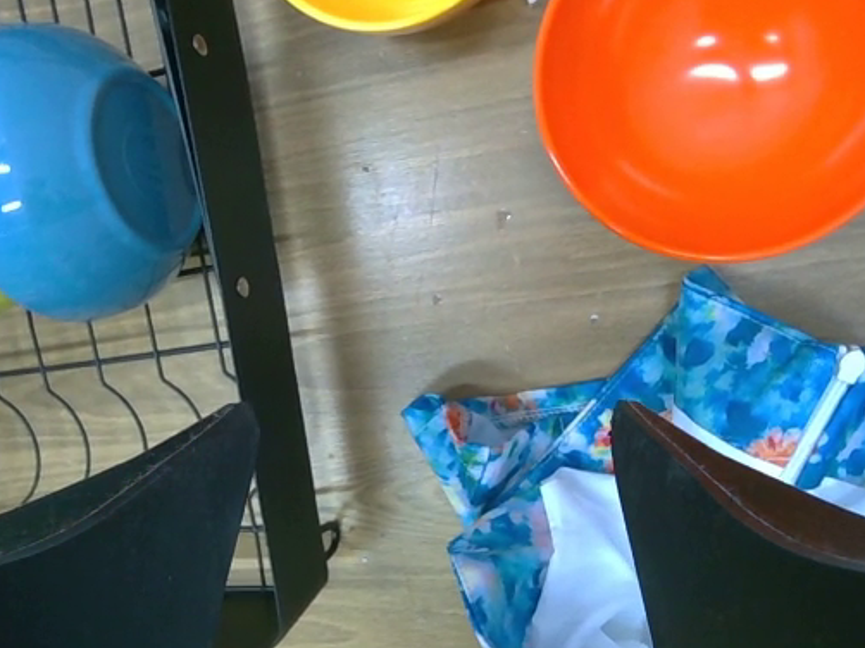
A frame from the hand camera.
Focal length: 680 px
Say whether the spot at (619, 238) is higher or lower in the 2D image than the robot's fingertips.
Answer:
higher
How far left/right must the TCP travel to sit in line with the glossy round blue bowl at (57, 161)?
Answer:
left by 0.127m
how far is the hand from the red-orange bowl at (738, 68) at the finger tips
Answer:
0.158m
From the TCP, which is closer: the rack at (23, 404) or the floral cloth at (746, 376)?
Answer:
the floral cloth
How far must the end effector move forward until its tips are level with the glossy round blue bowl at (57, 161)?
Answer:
0.107m
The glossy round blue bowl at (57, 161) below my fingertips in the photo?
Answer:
no
